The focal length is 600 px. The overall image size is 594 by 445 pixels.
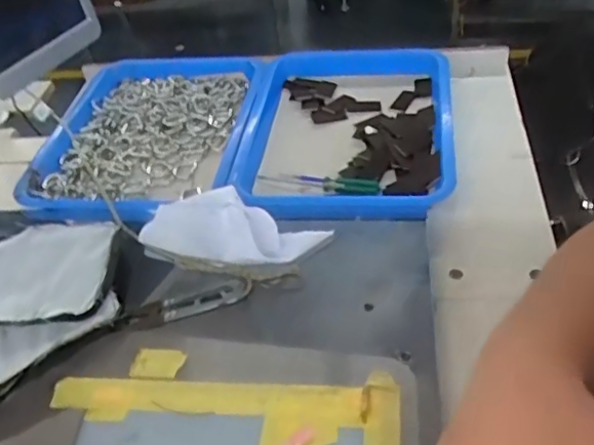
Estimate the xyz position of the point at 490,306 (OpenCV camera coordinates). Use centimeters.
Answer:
(16.0, 6.9, 48.8)

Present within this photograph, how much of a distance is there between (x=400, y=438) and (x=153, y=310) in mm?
230

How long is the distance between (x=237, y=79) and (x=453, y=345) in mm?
451

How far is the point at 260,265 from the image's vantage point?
1.688ft

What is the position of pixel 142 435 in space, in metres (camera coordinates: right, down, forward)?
(-0.108, 0.149, 0.428)

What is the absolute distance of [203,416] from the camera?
1.414 feet

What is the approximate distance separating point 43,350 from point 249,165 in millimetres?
262

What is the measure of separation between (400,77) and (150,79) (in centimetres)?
32.3

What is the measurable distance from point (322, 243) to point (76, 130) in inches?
13.68

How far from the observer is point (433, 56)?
70.5 centimetres

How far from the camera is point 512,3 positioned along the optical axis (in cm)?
241.2

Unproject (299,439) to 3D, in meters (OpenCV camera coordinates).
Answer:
(0.002, 0.147, 0.408)

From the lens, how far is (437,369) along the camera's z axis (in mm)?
440

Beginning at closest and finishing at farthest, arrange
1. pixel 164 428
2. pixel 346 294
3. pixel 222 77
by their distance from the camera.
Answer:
pixel 164 428
pixel 346 294
pixel 222 77

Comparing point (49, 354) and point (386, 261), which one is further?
point (386, 261)

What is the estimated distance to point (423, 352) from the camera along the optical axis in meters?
0.450

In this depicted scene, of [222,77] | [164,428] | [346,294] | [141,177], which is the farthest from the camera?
[222,77]

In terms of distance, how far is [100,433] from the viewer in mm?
435

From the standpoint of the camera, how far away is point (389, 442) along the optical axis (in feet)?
1.268

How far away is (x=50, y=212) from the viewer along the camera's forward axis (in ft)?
2.028

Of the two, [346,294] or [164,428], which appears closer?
[164,428]

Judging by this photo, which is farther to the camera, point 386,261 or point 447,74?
point 447,74

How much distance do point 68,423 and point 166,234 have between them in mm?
182
